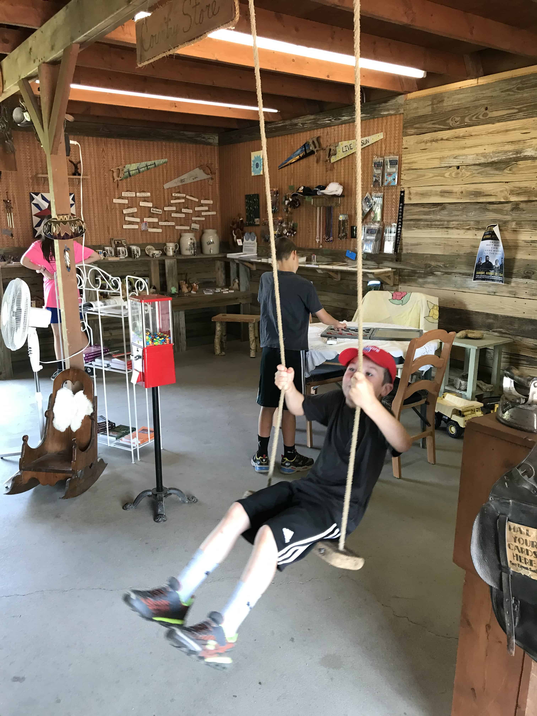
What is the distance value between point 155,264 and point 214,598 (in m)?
5.62

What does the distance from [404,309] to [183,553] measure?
127 inches

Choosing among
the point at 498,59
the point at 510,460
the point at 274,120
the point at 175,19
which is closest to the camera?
the point at 510,460

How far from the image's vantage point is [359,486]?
191cm

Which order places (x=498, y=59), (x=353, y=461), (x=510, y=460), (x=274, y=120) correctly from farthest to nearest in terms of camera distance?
(x=274, y=120) → (x=498, y=59) → (x=353, y=461) → (x=510, y=460)

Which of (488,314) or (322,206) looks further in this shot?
(322,206)

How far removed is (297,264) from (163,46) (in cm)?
143

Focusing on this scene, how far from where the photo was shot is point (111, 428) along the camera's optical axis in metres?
4.19

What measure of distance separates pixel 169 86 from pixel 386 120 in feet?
7.27

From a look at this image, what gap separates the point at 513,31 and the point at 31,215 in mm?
5354

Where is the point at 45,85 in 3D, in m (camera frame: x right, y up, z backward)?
(-1.41, 1.73, -3.48)

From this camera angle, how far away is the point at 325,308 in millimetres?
6590

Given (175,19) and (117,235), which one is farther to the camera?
(117,235)

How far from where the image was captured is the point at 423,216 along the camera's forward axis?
17.3 ft

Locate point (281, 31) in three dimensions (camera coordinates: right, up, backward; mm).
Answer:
(92, 2302, -3887)

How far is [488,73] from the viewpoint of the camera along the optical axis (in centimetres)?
460

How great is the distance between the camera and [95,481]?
11.7 ft

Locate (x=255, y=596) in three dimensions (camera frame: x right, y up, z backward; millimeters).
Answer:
(-38, -712, -1645)

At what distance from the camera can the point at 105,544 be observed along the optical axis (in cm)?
285

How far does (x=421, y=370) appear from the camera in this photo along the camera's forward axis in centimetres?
415

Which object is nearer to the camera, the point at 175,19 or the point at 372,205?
the point at 175,19

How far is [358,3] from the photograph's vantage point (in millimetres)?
1445

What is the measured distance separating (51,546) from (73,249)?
6.17 feet
